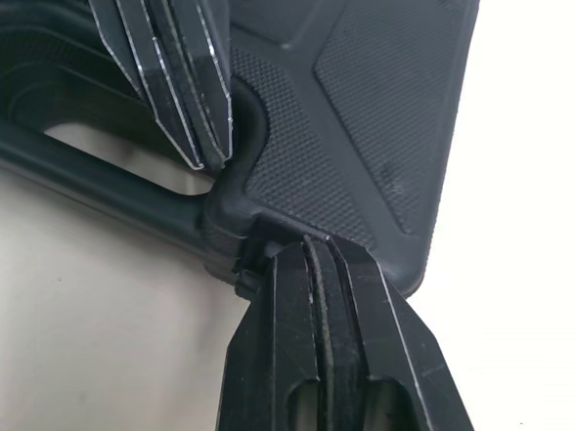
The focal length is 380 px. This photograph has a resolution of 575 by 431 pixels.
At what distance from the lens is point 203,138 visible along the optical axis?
96 millimetres

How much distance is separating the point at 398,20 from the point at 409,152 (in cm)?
6.9

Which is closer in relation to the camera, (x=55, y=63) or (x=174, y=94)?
(x=174, y=94)

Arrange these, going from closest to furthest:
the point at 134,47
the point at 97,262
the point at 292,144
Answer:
the point at 134,47 < the point at 292,144 < the point at 97,262

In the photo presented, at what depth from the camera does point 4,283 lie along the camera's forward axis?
13.3cm

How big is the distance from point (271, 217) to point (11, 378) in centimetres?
10.2

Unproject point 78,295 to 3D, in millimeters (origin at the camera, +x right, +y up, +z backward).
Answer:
(-74, -28, -136)

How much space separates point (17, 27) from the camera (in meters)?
0.12

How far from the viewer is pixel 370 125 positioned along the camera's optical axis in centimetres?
12.3

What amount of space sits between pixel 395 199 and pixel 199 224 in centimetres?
5.9

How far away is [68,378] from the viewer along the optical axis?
0.13 m

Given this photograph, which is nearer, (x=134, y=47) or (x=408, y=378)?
(x=408, y=378)

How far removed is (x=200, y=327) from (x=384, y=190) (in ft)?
0.27

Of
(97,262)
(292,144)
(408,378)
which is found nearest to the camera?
(408,378)

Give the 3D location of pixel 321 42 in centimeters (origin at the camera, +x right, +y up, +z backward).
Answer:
(1.2, 6.2, -13.5)

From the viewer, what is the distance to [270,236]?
0.345ft

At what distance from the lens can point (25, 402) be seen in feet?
0.40

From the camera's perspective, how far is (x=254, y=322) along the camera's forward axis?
2.59 inches

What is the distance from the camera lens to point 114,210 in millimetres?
115

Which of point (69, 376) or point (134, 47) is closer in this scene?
point (134, 47)

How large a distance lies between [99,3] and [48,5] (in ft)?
0.17

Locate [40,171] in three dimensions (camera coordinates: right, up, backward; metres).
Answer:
(-0.073, 0.013, -0.113)

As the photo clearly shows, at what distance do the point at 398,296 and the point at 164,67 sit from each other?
0.07 metres
